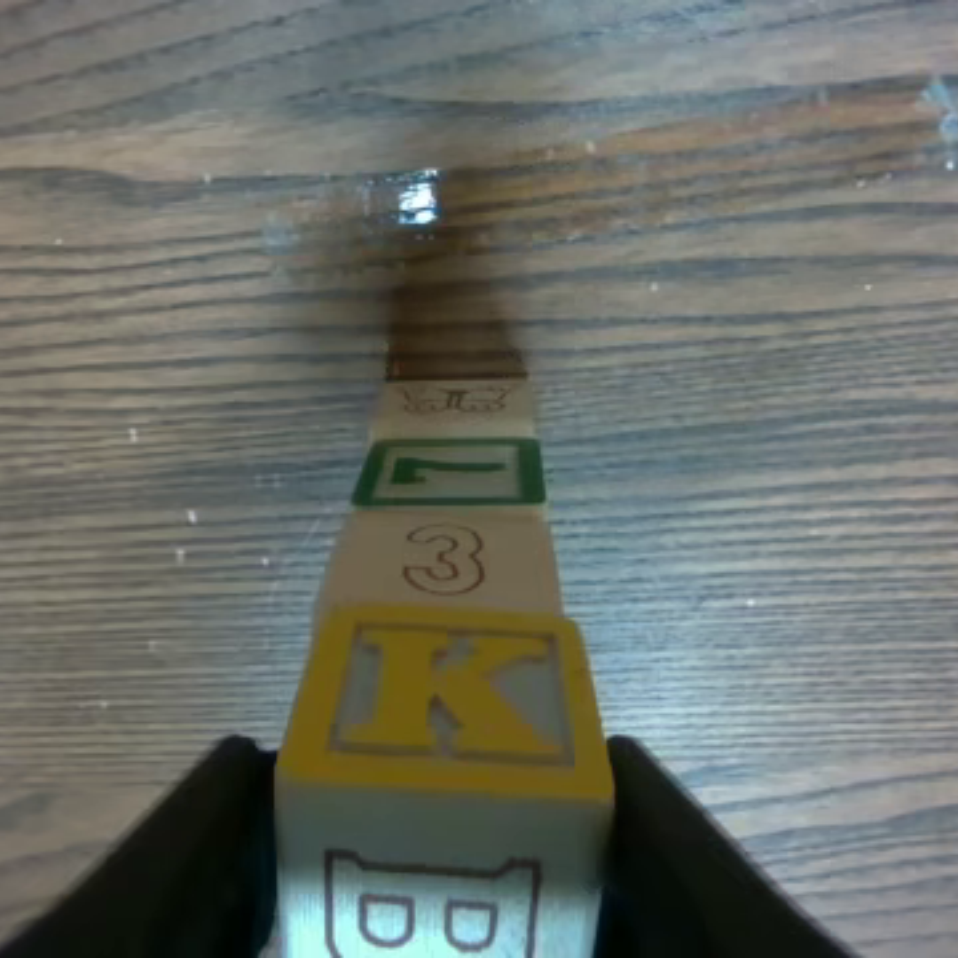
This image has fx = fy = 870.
Check the distance from my fingertips to the cream lettered wooden cube at (443, 773).
2.1 cm

